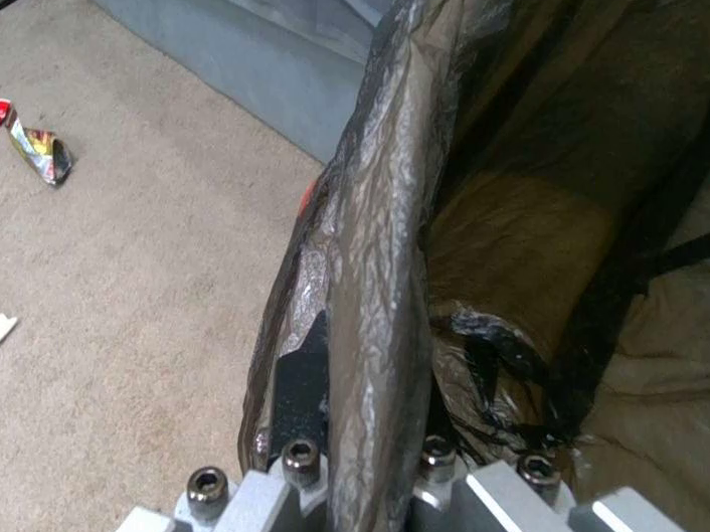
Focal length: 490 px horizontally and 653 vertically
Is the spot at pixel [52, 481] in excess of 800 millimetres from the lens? no
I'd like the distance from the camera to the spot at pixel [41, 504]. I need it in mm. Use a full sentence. Relative to the camera, the spot at pixel [41, 504] sits at a depth of 529 millimetres.
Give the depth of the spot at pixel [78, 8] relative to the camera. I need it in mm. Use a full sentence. By my estimate, the spot at pixel [78, 8] is 1243 millimetres from the camera.
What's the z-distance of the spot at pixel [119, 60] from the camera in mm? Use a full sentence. The spot at pixel [119, 60] lies at roughly 1074 millimetres from the camera.
